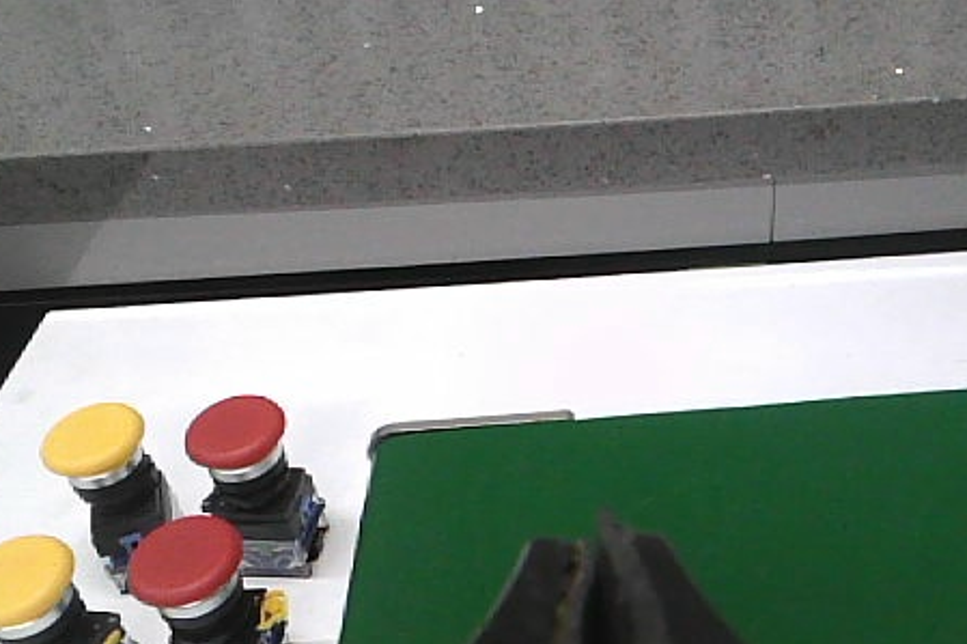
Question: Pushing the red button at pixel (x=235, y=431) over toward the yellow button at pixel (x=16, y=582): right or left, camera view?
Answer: left

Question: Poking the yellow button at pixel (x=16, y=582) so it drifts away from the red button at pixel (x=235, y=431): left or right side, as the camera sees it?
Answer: right

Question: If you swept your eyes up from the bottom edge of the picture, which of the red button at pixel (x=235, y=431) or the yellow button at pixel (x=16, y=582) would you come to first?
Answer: the yellow button

